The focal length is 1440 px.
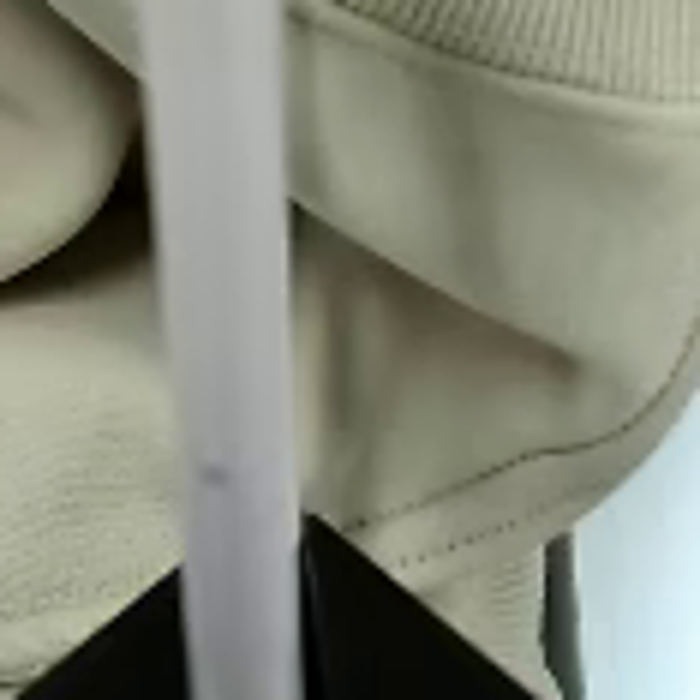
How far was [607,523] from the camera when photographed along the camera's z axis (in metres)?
0.335

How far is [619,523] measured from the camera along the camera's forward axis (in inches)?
13.21

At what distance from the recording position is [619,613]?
13.06 inches

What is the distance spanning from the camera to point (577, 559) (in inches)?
13.00
